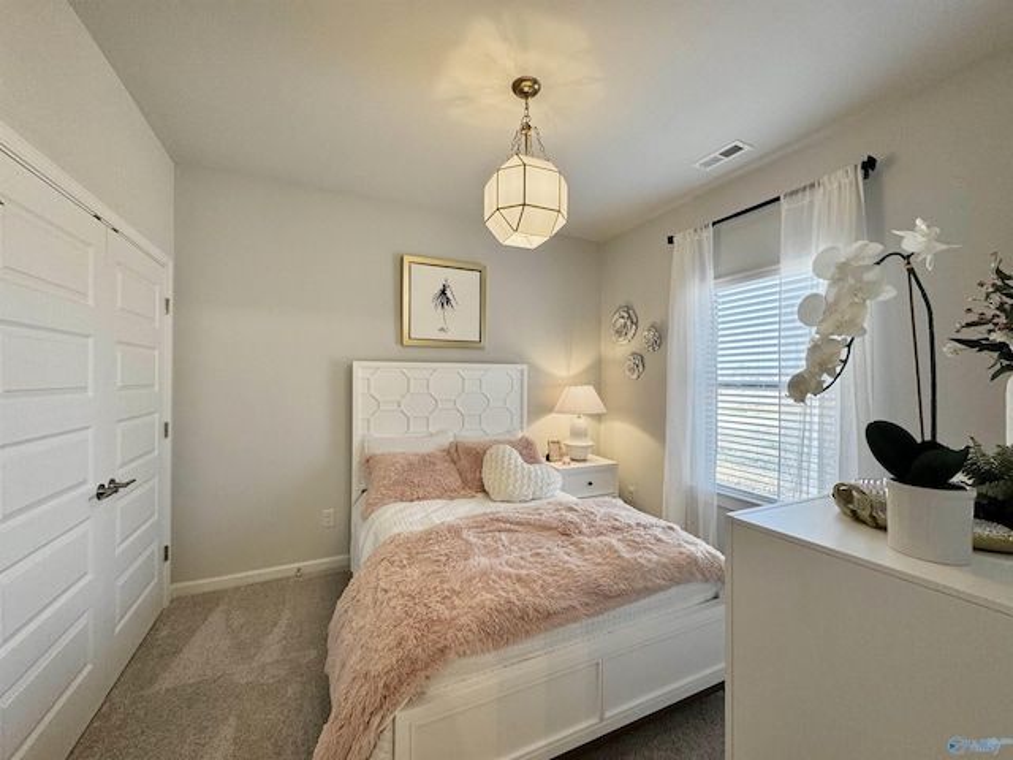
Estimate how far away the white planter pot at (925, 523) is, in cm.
63.6
